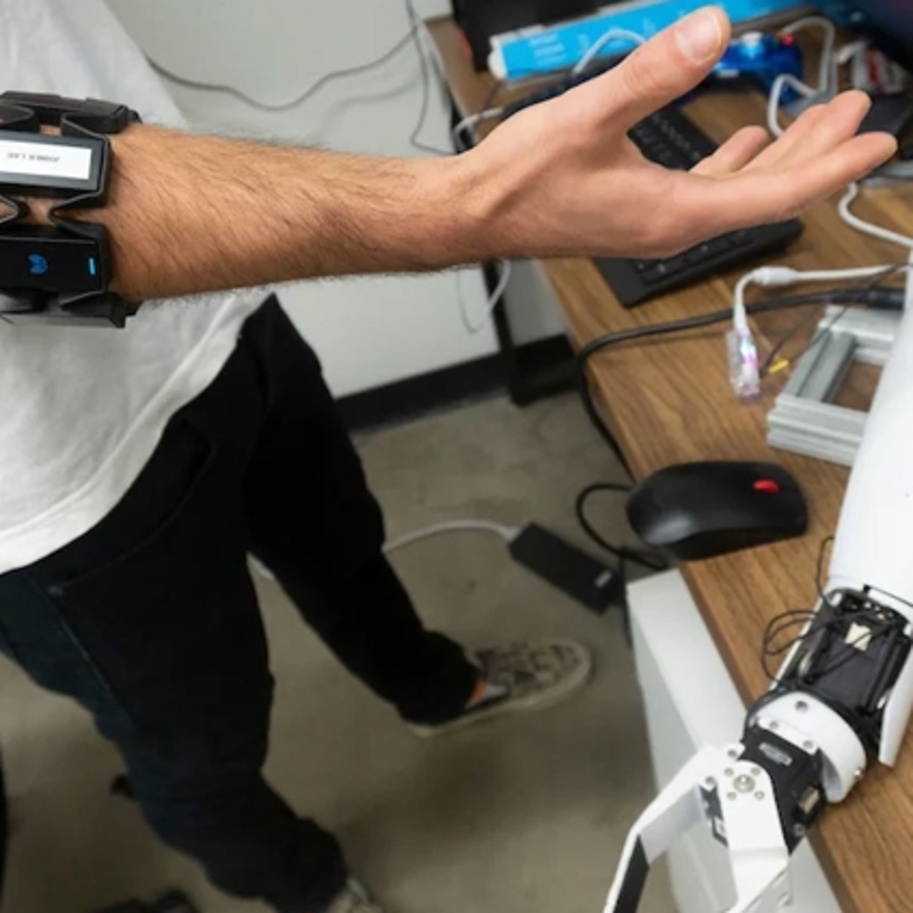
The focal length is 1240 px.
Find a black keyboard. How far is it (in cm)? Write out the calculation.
Location: (706, 255)
Endpoints: (680, 111), (689, 283)
Size in pixels = √((689 − 680)² + (283 − 111)²) = 172 px
Physical size ≈ 15.6 cm
Distance = focal length × physical size / size in pixels = 1240 × 15.6 / 172 = 112.5 cm
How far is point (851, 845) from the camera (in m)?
0.749
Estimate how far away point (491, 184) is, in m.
0.724
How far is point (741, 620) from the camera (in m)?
0.859
